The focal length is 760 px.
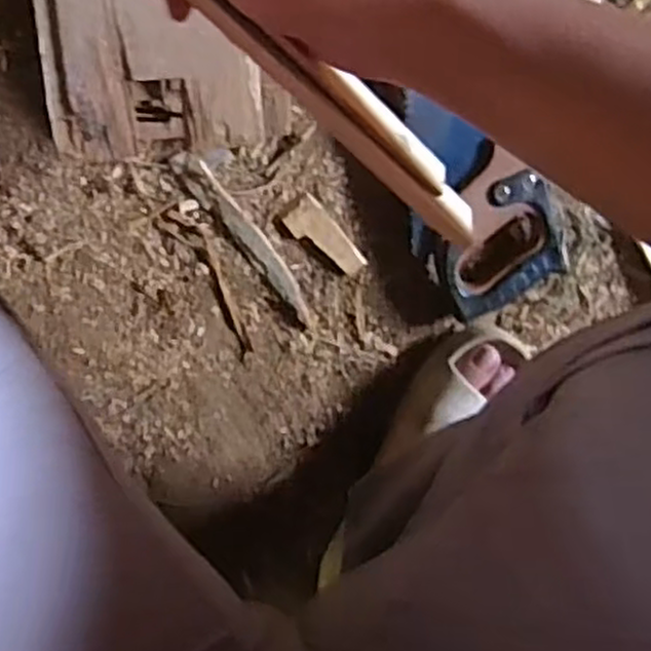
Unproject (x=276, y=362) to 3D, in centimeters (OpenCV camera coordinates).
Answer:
(-4.3, 2.7, 69.2)

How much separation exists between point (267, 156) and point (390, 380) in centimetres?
23.2

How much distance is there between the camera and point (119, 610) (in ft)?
1.14

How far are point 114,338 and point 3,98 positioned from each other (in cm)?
22.0

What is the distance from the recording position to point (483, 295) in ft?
2.18

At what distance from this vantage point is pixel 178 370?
681 millimetres

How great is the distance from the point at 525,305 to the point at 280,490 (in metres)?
0.28

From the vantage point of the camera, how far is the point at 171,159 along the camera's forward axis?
2.070 feet

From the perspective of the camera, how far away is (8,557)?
0.30 m

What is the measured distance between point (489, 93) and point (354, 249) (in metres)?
0.41

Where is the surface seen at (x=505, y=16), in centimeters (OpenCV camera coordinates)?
(5.9, -10.2, 23.7)

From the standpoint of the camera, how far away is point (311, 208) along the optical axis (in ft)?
2.17

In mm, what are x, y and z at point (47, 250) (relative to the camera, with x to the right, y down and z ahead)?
(-231, -67, 635)

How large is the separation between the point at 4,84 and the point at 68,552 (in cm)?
43.6

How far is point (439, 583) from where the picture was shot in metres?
0.38

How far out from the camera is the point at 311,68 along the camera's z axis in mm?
301

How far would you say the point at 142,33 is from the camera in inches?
18.04
